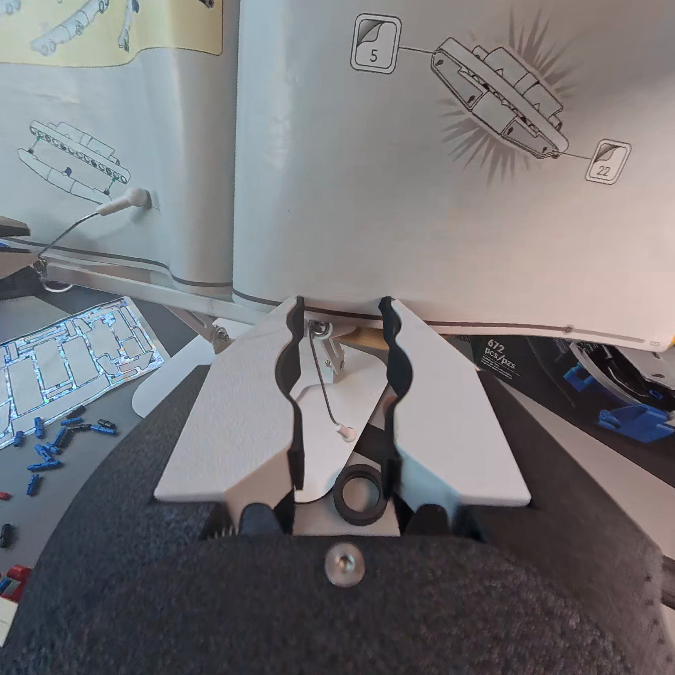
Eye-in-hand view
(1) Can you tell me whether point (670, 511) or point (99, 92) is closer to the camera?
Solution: Point (99, 92).
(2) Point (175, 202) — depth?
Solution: Approximately 6.6 inches.
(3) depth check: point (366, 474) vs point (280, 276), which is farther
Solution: Point (366, 474).
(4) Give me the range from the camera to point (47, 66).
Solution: Approximately 7.0 inches.
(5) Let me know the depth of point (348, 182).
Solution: Approximately 5.3 inches.
